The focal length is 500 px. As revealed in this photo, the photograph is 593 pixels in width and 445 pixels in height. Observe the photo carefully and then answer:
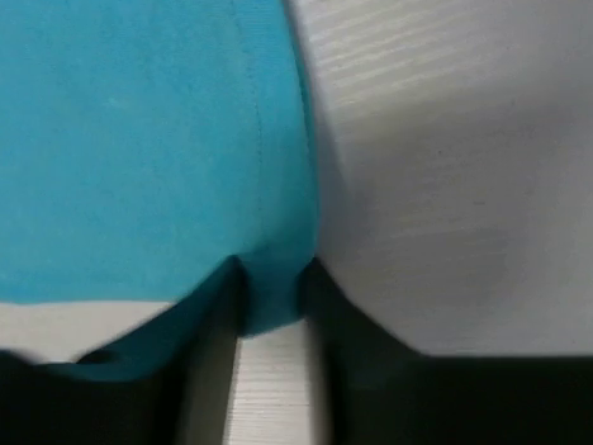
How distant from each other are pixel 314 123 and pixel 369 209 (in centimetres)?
2.7

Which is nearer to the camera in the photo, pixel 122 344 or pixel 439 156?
pixel 122 344

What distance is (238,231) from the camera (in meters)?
0.149

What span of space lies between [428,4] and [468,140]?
32 millimetres

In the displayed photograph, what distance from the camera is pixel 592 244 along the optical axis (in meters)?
0.121

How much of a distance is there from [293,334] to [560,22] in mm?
116

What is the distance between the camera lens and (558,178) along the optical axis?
0.114 meters

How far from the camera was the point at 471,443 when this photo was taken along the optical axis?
3.1cm

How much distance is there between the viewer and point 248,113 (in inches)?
5.02

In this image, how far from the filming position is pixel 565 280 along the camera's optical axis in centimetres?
12.8

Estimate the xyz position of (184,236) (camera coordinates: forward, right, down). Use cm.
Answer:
(15.5, -3.5, 0.4)

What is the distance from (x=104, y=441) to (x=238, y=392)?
0.475ft

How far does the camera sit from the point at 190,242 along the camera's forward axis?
0.156m

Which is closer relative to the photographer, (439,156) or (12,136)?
(439,156)

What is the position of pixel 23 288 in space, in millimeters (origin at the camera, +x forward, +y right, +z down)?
(193, -107, 26)

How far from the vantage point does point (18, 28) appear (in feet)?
0.431

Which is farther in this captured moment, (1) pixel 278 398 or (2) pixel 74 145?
(1) pixel 278 398

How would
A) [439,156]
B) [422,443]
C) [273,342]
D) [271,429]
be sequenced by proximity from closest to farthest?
[422,443] → [439,156] → [273,342] → [271,429]

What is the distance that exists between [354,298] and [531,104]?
73mm

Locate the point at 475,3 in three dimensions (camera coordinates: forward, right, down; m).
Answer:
(0.100, 0.037, -0.045)

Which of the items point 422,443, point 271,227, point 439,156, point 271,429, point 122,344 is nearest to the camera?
point 422,443

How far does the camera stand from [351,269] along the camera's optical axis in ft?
0.476

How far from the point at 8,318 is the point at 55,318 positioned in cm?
2.7
